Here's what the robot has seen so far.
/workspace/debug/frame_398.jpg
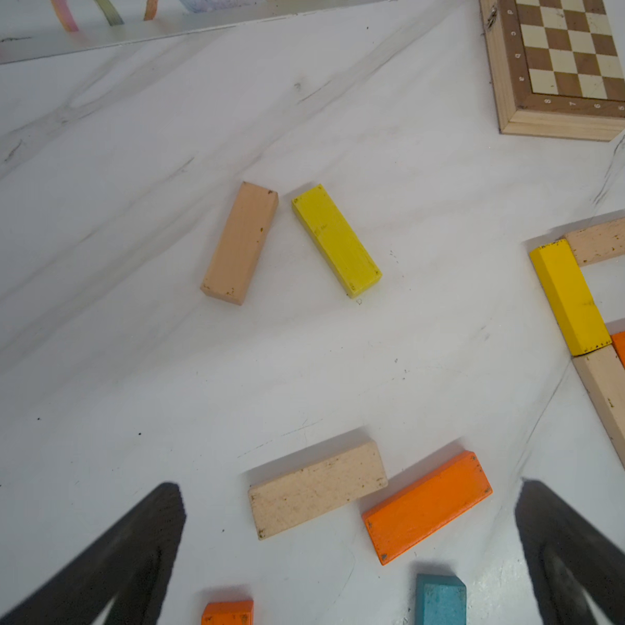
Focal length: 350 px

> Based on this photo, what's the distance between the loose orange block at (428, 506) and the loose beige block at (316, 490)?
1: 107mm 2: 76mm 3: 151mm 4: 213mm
2
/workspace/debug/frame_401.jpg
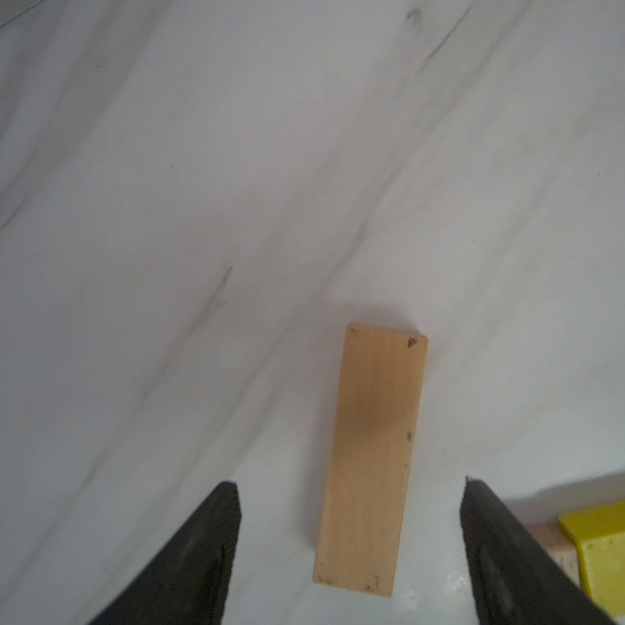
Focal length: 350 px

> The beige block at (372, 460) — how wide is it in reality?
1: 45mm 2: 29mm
2
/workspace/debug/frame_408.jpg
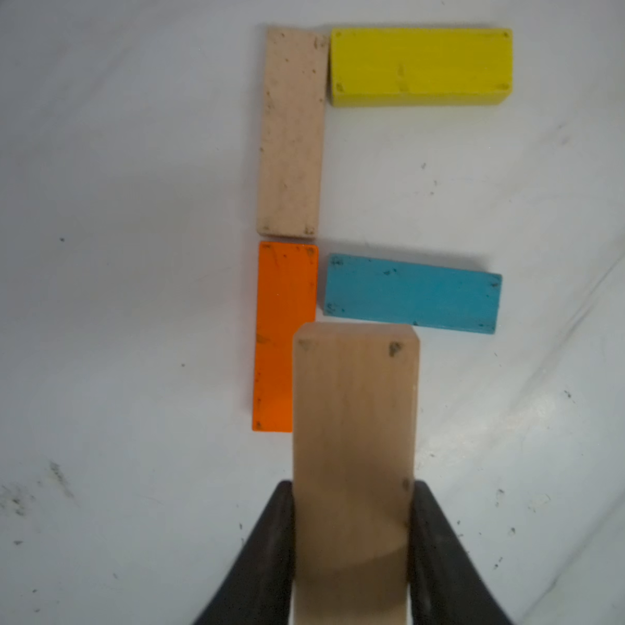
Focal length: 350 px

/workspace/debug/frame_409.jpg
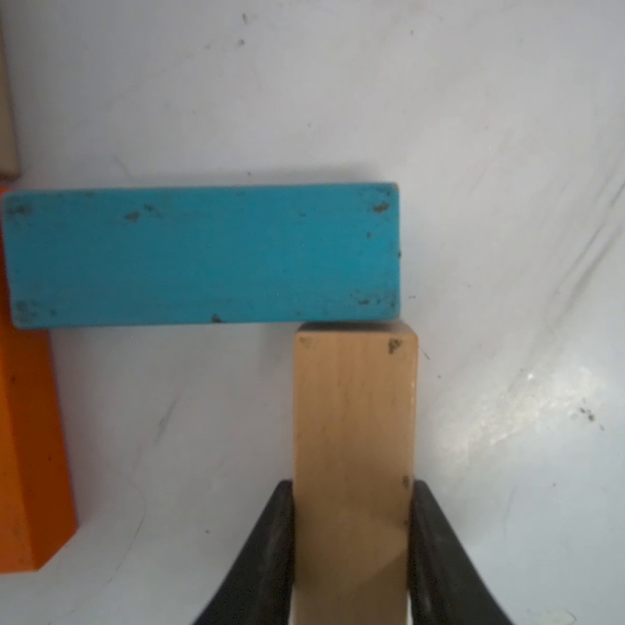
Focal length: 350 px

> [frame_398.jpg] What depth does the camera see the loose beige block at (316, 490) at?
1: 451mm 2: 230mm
2
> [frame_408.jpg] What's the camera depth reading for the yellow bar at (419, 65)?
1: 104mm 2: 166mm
2
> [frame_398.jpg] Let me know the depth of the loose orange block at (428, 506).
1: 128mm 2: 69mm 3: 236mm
3
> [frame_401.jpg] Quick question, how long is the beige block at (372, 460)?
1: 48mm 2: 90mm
2
